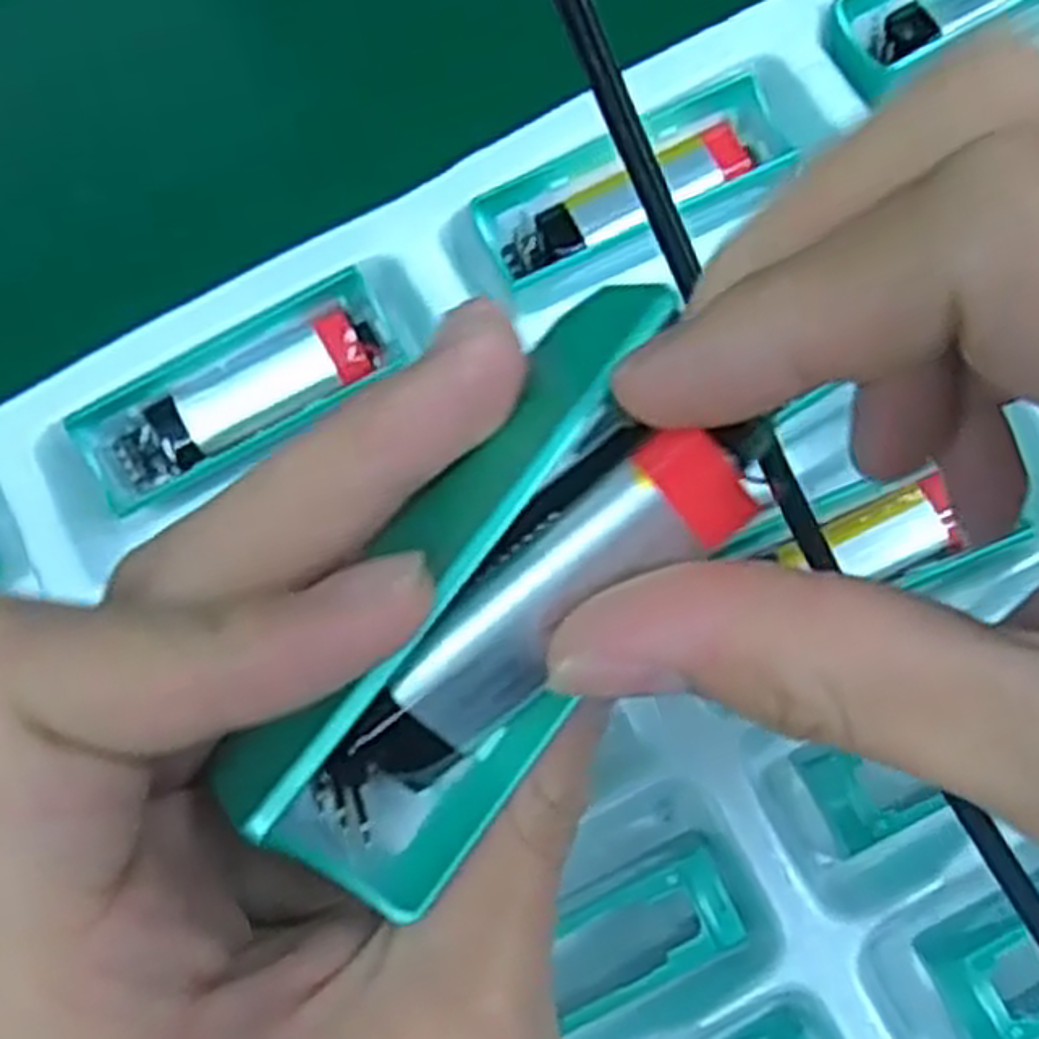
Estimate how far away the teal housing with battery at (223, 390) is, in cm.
29.2
